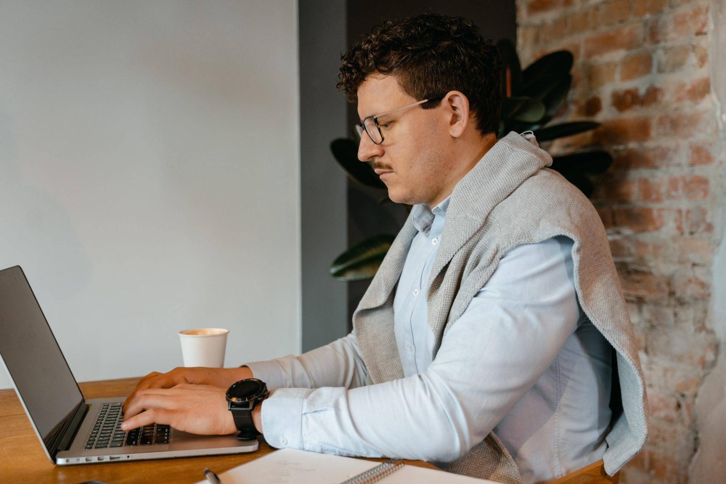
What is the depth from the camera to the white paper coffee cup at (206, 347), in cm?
133.1
